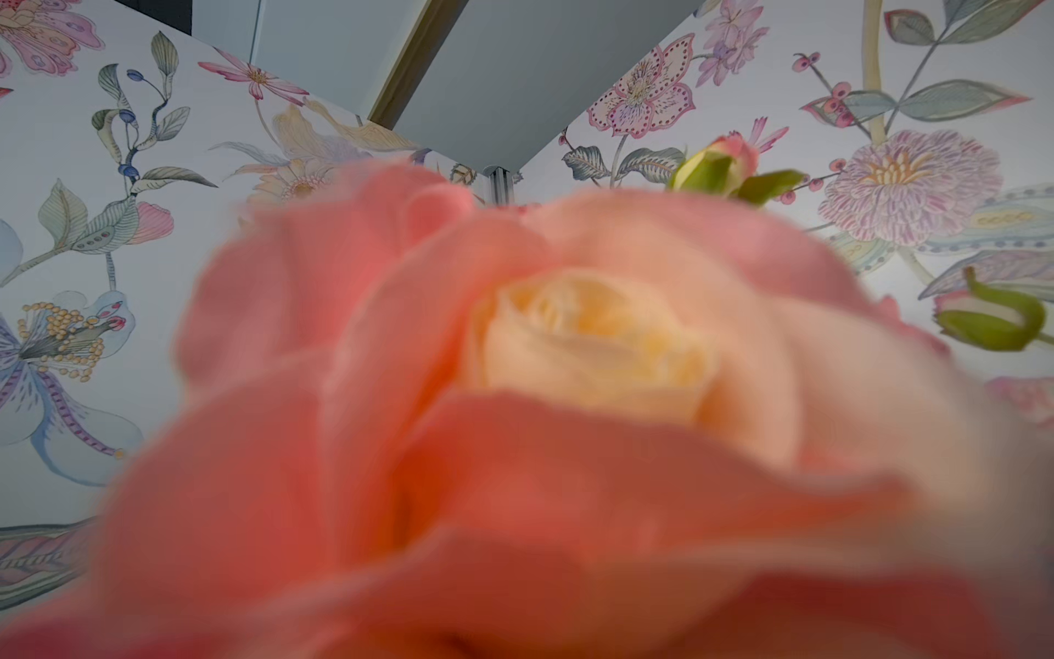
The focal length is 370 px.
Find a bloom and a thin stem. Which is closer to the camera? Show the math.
Bloom: at (909, 188), depth ≈ 30.2 cm
Thin stem: at (627, 133), depth ≈ 52.7 cm
Compare the depths: 30.2 < 52.7
Answer: bloom
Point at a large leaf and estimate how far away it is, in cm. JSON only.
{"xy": [583, 158], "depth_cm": 58.5}
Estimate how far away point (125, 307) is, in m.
0.344
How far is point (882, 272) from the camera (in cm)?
30.7
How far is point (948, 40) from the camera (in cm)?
29.6
